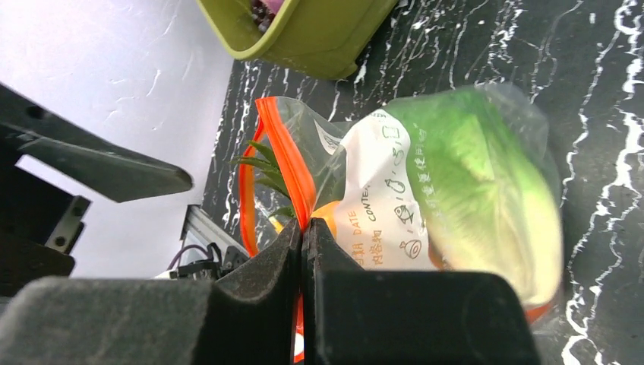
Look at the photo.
point <628, 237> vs point <33, 68> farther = point <33, 68>
point <151, 66> depth (from camera) (mm) = 663
depth of point <462, 50> (mm) = 382
